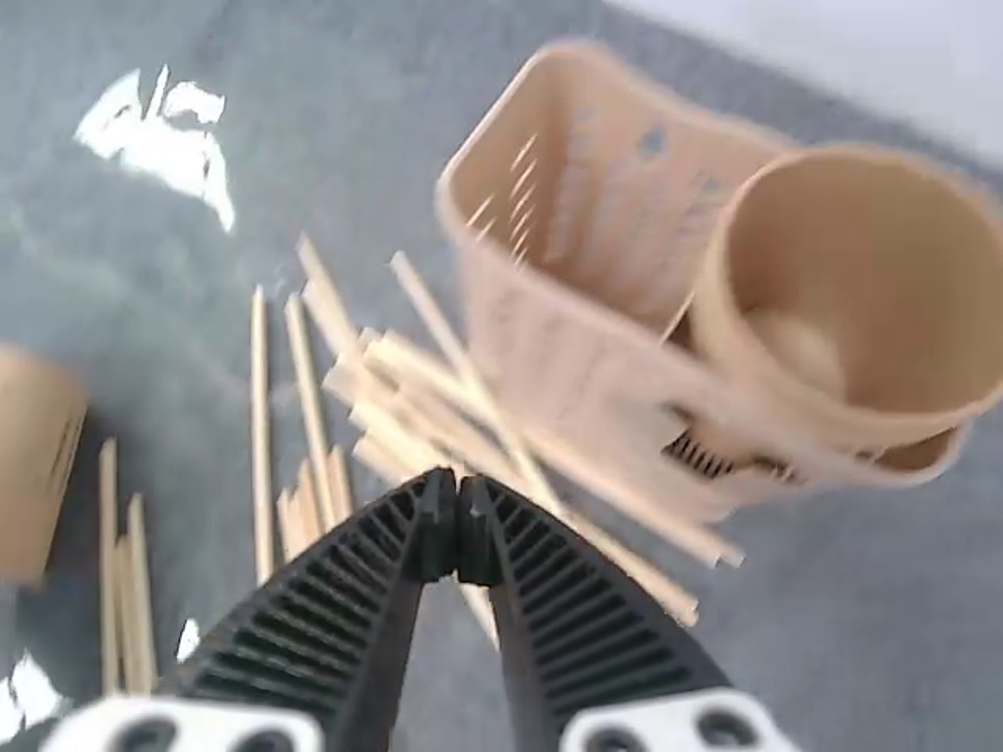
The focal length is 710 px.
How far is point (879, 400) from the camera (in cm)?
21.4
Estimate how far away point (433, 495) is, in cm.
12.1
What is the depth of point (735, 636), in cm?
31.0
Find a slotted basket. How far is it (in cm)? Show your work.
Pixel: (549, 337)
Opposite edges: (523, 66), (779, 494)
Size in pixels = √((779 − 523)² + (494 − 66)²) = 499 px
Actual size ≈ 15.8 cm
Distance from the camera = focal length × actual size ÷ size in pixels = 710 × 15.8 ÷ 499 = 22.5 cm
